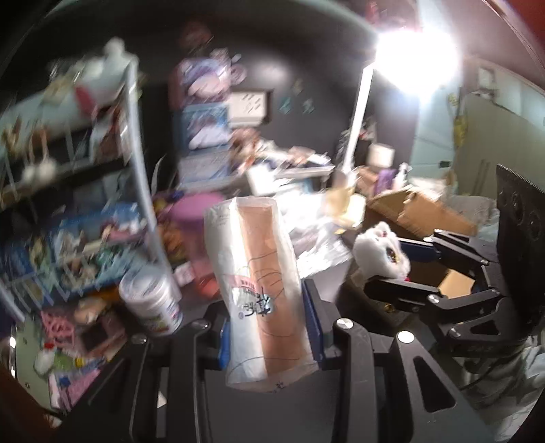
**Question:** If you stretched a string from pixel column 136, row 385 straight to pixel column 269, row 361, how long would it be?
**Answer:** 6.0 centimeters

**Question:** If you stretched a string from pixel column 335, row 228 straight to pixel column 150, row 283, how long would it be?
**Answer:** 39.6 centimeters

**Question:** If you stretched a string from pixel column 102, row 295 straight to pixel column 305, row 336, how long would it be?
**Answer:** 36.1 centimeters

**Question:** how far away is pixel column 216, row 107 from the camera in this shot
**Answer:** 31.3 centimeters

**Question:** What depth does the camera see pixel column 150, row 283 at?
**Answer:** 23.5 centimeters

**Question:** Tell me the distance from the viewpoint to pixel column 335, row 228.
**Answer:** 47.3 centimeters

